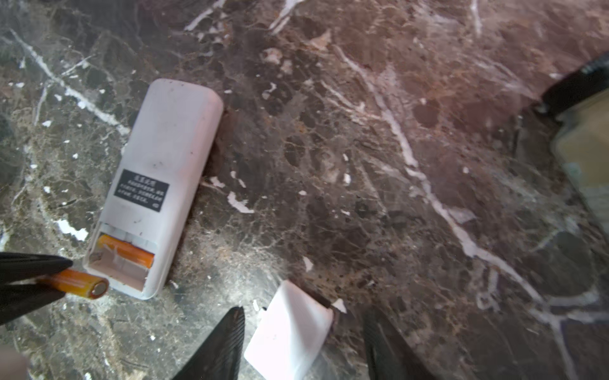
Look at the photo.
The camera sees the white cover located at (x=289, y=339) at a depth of 0.120 metres.
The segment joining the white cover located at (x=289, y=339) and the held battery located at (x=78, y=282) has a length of 0.115 metres.
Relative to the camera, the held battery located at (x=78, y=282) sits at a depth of 0.110 metres.
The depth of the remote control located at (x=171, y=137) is 0.139 metres.
